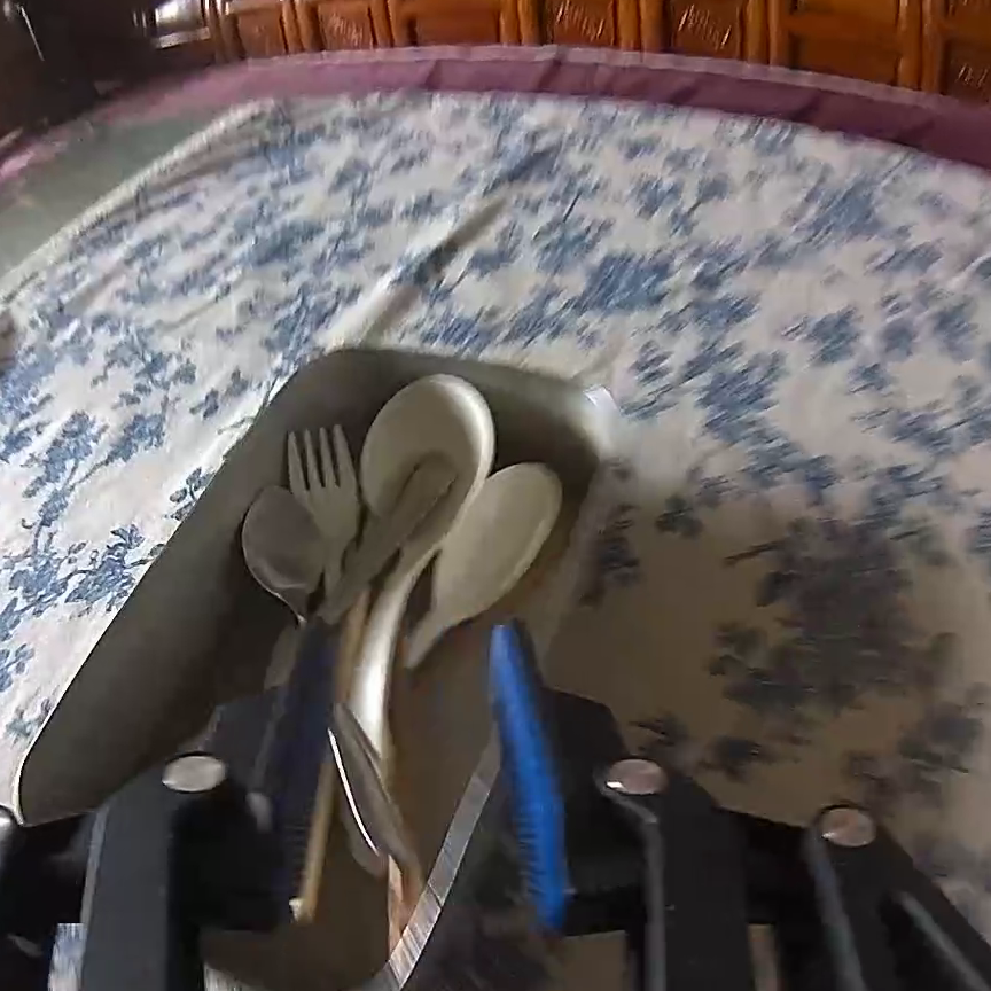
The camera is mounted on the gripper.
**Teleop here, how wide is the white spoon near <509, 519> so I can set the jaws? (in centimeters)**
3 cm

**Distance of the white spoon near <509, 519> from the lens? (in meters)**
0.25 m

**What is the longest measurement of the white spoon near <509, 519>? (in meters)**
0.08 m

